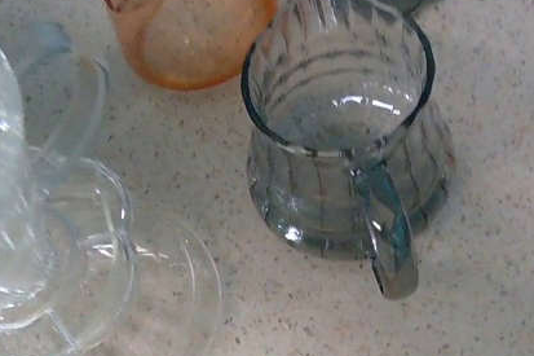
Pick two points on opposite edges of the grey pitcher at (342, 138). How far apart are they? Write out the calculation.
Real size ≈ 11.6 cm
Endpoints: (305, 250), (387, 6)
Size in the image = sqrt((387 - 305)^2 + (250 - 6)^2) = 257 px
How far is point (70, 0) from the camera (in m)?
0.363
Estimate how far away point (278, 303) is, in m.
0.270
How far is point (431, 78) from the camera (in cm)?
19.2
